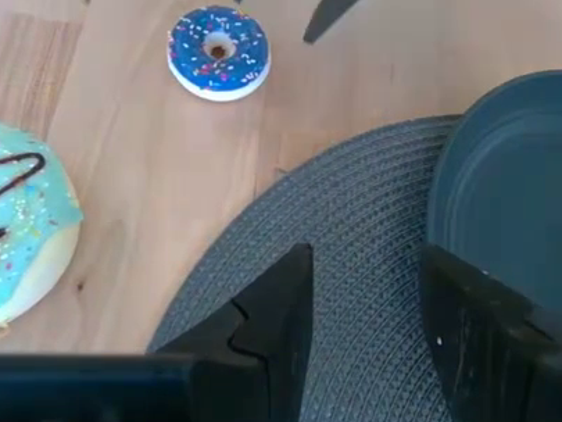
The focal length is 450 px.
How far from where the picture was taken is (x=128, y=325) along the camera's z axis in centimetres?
19.0

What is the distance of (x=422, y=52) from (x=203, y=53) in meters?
0.124

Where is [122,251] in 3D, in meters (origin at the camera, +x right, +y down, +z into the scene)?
(-0.067, 0.017, 0.199)

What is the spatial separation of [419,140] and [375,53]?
0.191ft

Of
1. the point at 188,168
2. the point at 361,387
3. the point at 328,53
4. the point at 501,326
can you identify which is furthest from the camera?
the point at 328,53

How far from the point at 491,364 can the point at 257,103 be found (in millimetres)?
184

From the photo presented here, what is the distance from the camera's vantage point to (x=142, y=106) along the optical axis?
22.2cm

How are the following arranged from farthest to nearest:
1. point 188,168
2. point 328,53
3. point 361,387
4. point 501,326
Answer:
point 328,53 > point 188,168 > point 361,387 > point 501,326

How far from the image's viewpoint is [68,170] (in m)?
0.209

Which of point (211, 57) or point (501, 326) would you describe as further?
point (211, 57)

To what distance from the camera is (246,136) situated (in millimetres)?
222

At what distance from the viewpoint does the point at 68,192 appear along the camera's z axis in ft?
0.614

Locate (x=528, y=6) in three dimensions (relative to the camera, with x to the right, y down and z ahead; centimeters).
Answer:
(15.9, -13.2, 27.2)

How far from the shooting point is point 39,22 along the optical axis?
0.761ft

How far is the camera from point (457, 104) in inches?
9.53

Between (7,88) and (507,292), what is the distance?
0.754ft

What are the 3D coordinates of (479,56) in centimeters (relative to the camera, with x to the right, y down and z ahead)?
(11.8, -9.2, 25.5)

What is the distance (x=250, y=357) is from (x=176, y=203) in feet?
0.508

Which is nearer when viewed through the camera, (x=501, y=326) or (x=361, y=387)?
(x=501, y=326)

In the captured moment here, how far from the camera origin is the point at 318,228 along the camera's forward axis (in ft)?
0.684

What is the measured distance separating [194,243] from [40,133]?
87 mm

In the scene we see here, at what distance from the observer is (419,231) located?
21.3 cm
